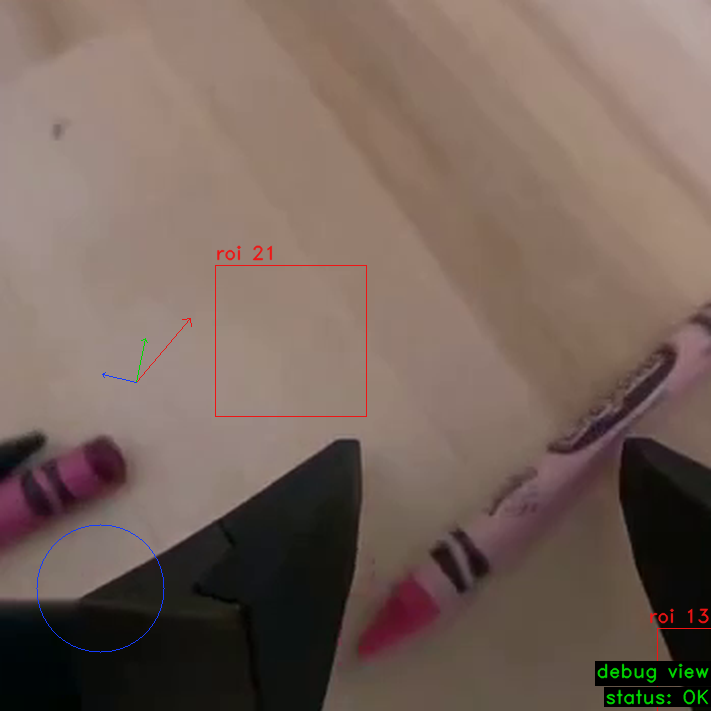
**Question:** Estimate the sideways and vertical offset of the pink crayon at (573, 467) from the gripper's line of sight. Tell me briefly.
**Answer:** Shift it 14 mm to the right and 4 mm down.

